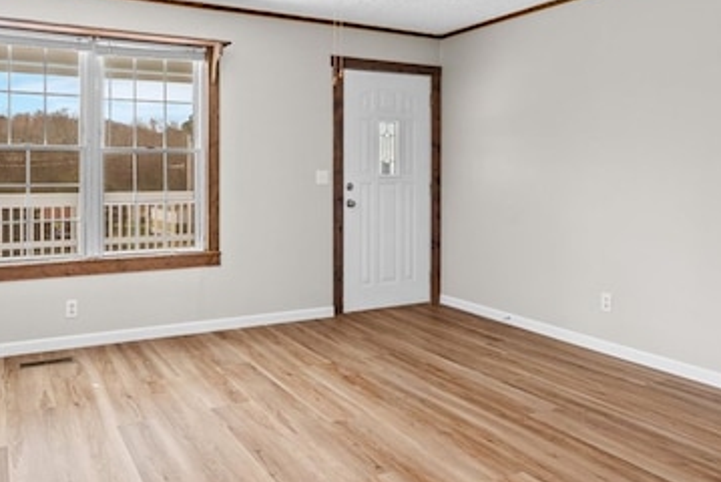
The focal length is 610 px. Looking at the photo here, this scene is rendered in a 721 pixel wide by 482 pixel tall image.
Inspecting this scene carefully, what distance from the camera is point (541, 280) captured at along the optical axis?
485cm

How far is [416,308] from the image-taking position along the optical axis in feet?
18.3

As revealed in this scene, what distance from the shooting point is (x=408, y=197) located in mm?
5608

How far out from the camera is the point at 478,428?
311 cm

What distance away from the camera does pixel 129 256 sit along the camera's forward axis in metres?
4.28

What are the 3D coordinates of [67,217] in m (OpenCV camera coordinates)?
(-2.09, -0.16, 4.15)

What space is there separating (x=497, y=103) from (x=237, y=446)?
139 inches

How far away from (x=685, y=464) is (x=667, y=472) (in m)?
0.13

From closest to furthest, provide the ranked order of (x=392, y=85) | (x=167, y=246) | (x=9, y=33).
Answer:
(x=9, y=33), (x=167, y=246), (x=392, y=85)

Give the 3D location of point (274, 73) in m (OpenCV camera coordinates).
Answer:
(-0.70, -1.35, 4.73)

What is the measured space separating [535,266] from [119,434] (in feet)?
10.7

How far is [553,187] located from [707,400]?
1.73 m

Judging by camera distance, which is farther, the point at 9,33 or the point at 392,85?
the point at 392,85

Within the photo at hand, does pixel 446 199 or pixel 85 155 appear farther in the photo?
pixel 446 199

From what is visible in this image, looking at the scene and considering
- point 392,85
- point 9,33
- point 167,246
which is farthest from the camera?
point 392,85

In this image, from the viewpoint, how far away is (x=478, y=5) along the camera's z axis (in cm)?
454

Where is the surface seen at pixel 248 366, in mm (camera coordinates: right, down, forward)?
(-723, 781, 3889)

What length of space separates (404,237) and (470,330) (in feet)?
3.66

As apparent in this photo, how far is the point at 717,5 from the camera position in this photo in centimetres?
357

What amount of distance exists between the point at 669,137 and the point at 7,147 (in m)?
4.25

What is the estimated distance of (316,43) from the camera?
193 inches

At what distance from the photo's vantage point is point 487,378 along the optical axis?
12.5ft

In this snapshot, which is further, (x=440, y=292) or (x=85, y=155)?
(x=440, y=292)
